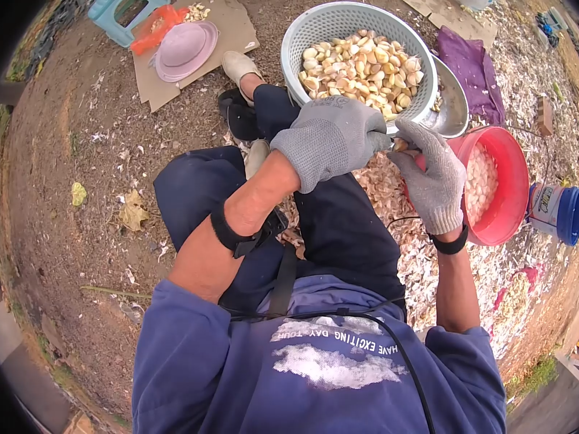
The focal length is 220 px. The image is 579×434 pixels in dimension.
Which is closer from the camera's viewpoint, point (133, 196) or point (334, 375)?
point (334, 375)

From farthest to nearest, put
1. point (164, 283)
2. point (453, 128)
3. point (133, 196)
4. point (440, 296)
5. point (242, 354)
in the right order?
1. point (133, 196)
2. point (453, 128)
3. point (440, 296)
4. point (164, 283)
5. point (242, 354)

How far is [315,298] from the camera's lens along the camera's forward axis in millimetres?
362

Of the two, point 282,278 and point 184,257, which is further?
point 282,278

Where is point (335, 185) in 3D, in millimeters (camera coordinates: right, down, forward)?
(80, -56, 383)

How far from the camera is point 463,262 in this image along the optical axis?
252 millimetres

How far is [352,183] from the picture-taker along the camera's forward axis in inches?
15.62

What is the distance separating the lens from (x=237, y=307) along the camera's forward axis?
0.361 metres

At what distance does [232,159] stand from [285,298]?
0.326 meters

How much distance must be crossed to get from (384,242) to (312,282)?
16.3cm

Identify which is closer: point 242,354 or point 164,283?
point 242,354

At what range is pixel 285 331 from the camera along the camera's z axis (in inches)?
9.83

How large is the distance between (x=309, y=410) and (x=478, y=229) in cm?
66.9

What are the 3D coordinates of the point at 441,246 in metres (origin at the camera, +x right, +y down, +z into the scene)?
(0.213, 0.042, 0.260)

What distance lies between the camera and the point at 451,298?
26.7 centimetres

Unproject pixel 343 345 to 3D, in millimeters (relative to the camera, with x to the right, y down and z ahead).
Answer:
(62, 155, 229)

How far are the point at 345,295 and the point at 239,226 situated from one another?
234mm

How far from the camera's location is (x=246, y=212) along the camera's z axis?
0.222 meters

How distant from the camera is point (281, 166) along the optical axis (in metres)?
0.210

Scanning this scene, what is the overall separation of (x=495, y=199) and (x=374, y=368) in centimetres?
66.9

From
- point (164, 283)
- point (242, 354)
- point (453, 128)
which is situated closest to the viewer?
point (242, 354)

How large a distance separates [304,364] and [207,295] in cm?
14.9

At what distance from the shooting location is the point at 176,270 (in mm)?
252
